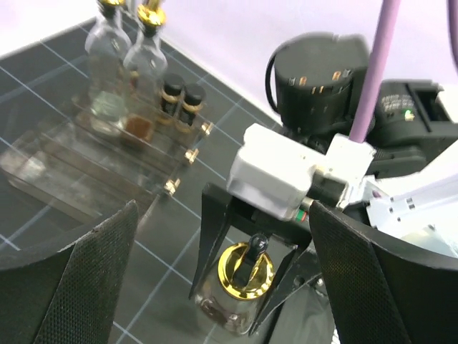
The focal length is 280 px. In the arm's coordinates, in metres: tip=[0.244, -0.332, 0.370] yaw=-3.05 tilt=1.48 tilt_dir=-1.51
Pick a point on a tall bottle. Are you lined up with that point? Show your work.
Tall bottle: pixel (109, 43)
Going straight down, the gripper lands at: (152, 309)
Error right in the image ≈ -0.128 m
Error up in the image ≈ 0.304 m
Image right, in the arm's axes = (cos(yaw), sin(yaw)) = (cos(-3.05), sin(-3.05)) = (-0.996, -0.091)
Image up, in the arm's axes = (-sin(yaw), cos(yaw)) = (0.091, -0.996)
Move = error right × image right + error up × image up = -0.128 × (-0.996, -0.091) + 0.304 × (0.091, -0.996) = (0.155, -0.291) m
Goal = tip + move = (0.244, -0.332) + (0.155, -0.291) = (0.399, -0.623) m
Length of the move = √(0.155² + (-0.291)²) = 0.330 m
Lined up (within 0.02 m)? 0.330 ≥ 0.02, so no
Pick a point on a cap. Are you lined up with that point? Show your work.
Cap: pixel (195, 92)
Going straight down, the gripper lands at: (152, 309)
Error right in the image ≈ 0.014 m
Error up in the image ≈ 0.357 m
Image right, in the arm's axes = (cos(yaw), sin(yaw)) = (cos(-3.05), sin(-3.05)) = (-0.996, -0.091)
Image up, in the arm's axes = (-sin(yaw), cos(yaw)) = (0.091, -0.996)
Move = error right × image right + error up × image up = 0.014 × (-0.996, -0.091) + 0.357 × (0.091, -0.996) = (0.019, -0.357) m
Goal = tip + move = (0.244, -0.332) + (0.019, -0.357) = (0.263, -0.689) m
Length of the move = √(0.019² + (-0.357)²) = 0.358 m
Lined up (within 0.02 m)? 0.358 ≥ 0.02, so no
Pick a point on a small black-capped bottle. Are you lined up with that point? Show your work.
Small black-capped bottle: pixel (174, 82)
Going straight down, the gripper lands at: (152, 309)
Error right in the image ≈ -0.027 m, ignoring height (the point only appears right of the landing spot because of the viewpoint)
Error up in the image ≈ 0.367 m
Image right, in the arm's axes = (cos(yaw), sin(yaw)) = (cos(-3.05), sin(-3.05)) = (-0.996, -0.091)
Image up, in the arm's axes = (-sin(yaw), cos(yaw)) = (0.091, -0.996)
Move = error right × image right + error up × image up = -0.027 × (-0.996, -0.091) + 0.367 × (0.091, -0.996) = (0.060, -0.363) m
Goal = tip + move = (0.244, -0.332) + (0.060, -0.363) = (0.304, -0.695) m
Length of the move = √(0.060² + (-0.363)²) = 0.368 m
Lined up (within 0.02 m)? 0.368 ≥ 0.02, so no
